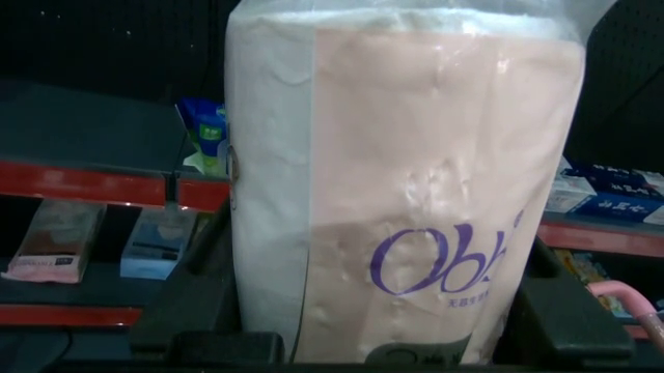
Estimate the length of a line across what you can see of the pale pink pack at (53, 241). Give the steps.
Physical size ≈ 12.7 cm
Endpoints: (27, 232), (88, 253)
Size in pixels = √((88 - 27)² + (253 - 232)²) = 65 px
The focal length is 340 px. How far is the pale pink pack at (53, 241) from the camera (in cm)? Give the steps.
Distance = focal length × physical size / size in pixels = 340 × 12.7 / 65 = 66.4 cm
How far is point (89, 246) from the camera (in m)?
0.710
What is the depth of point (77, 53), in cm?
51.6
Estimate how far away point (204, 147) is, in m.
0.363
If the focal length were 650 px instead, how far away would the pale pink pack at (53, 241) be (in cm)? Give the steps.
Distance = focal length × physical size / size in pixels = 650 × 12.7 / 65 = 127.0 cm
